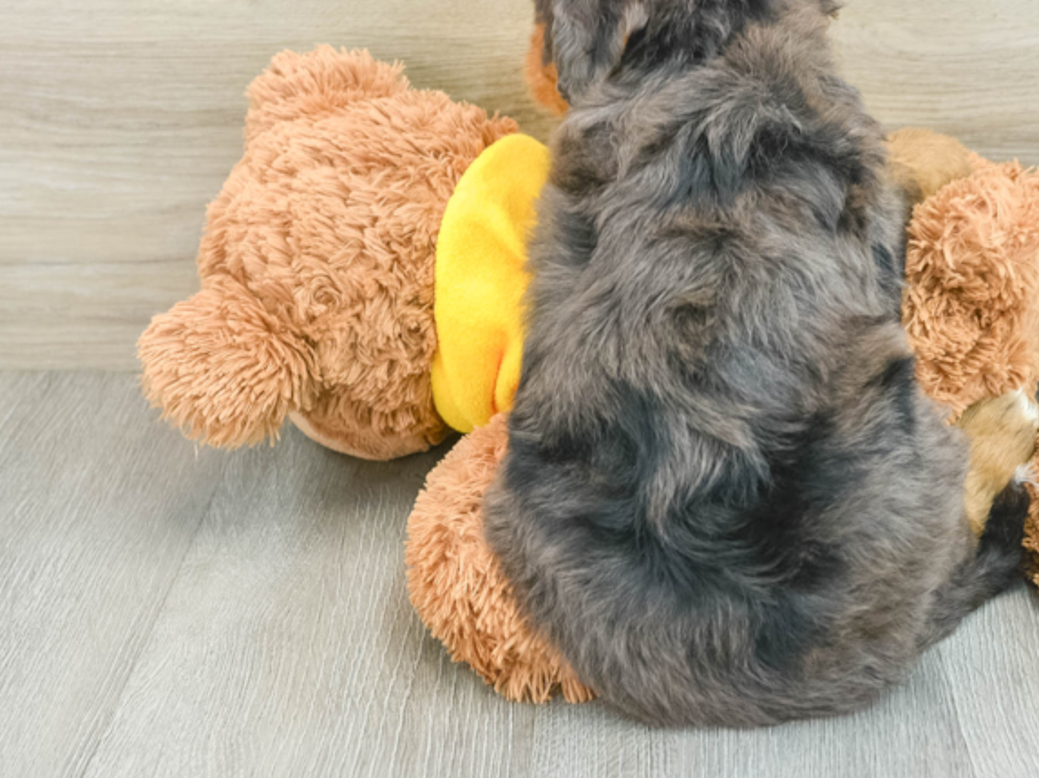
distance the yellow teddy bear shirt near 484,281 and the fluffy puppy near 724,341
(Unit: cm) about 13.6 cm
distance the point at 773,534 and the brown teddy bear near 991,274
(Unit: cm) about 13.2 cm
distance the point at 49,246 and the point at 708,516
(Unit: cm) about 38.9 cm
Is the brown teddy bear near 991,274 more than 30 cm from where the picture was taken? yes
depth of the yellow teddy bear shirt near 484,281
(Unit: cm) about 58.5 cm
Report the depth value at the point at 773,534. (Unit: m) about 0.489 m
